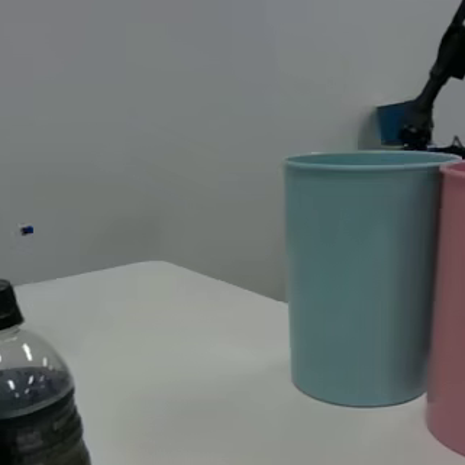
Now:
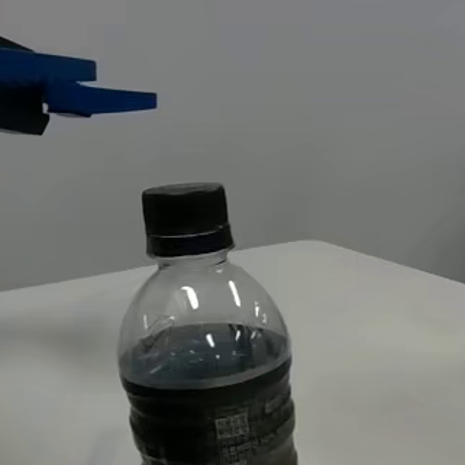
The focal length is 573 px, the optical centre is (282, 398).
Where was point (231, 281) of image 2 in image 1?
[24, 344]
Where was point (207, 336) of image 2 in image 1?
[9, 382]
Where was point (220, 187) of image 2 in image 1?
[9, 286]
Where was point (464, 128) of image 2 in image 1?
[304, 142]
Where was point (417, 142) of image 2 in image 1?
[262, 155]
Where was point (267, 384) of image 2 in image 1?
[53, 411]
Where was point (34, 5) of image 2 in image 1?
out of view
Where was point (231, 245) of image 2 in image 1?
[21, 321]
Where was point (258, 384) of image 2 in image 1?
[46, 412]
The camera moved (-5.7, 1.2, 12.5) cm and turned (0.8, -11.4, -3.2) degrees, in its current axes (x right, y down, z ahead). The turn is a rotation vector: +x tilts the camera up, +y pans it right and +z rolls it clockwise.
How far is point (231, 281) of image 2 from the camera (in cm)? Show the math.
Match in image 1: (24, 344)
Lens distortion: small
Corrected for the turn = (24, 344) rotated by (-0.8, 11.4, 3.2) degrees = (154, 345)
Disparity in x = 154 - 231 = -77 px
Pixels from centre = 154 - 282 = -128 px
Depth = (focal length × move right - pixels from centre × move ahead) / disparity = (573 × (-5.7) - (-128) × 12.5) / (-77) = (-3266.1 - (-1600)) / (-77) = -1666.1 / (-77) = 21.6 cm
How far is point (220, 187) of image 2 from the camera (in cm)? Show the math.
Match in image 1: (9, 286)
Lens distortion: small
Corrected for the turn = (9, 286) rotated by (-0.8, 11.4, 3.2) degrees = (145, 291)
Disparity in y = 291 - 187 = 104 px
Pixels from centre = 291 - 398 = -107 px
Depth = (focal length × move down - pixels from centre × move ahead) / disparity = (573 × 1.2 - (-107) × 12.5) / 104 = (687.6 - (-1337.5)) / 104 = 2025.1 / 104 = 19.5 cm
